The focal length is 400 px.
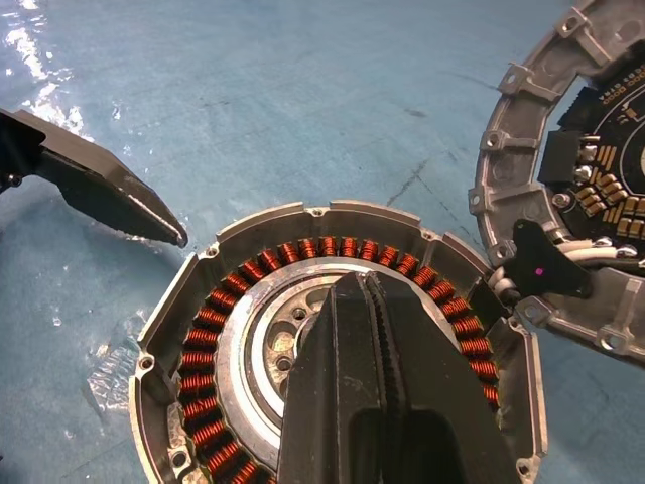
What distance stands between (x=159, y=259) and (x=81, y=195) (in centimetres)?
3.5

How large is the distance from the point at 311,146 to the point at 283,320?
0.119 m

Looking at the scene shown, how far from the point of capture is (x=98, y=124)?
8.08 inches

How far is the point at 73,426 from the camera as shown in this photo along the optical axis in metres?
0.110

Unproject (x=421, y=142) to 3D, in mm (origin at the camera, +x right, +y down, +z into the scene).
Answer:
(54, -52, 208)

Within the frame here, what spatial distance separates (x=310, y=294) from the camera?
0.361ft

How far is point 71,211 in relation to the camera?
0.538 ft

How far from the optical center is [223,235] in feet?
0.377

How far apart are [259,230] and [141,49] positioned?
21.6cm

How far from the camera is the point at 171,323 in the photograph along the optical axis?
0.337 ft

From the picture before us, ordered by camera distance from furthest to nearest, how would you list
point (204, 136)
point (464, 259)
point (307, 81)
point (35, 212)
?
1. point (307, 81)
2. point (204, 136)
3. point (35, 212)
4. point (464, 259)

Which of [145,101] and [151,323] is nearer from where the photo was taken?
[151,323]

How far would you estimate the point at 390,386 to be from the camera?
0.060 meters

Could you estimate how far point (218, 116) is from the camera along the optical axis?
21.5 centimetres

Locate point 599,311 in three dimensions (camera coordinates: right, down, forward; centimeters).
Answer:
(6.2, 1.5, 8.7)

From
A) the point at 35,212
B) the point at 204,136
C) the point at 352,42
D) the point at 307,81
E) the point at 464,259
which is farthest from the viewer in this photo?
the point at 352,42

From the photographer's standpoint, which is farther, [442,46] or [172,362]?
[442,46]

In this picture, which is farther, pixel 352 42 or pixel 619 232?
pixel 352 42

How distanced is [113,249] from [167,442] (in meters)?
0.088

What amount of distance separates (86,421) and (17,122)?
101 mm

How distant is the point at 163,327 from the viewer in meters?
0.100

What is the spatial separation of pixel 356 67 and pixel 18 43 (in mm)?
225

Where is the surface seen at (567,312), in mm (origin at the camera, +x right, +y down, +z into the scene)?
(59, 17, 93)
